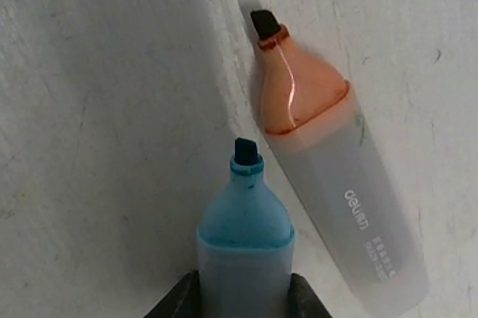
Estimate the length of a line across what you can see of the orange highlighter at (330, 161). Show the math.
Real size ~ 2.3 cm
Opposite edges: (289, 179), (373, 143)
Size in the image = sqrt((373 - 289)**2 + (179 - 143)**2) = 91 px
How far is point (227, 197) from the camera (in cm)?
11.6
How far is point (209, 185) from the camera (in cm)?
13.5
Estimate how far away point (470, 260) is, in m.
0.181
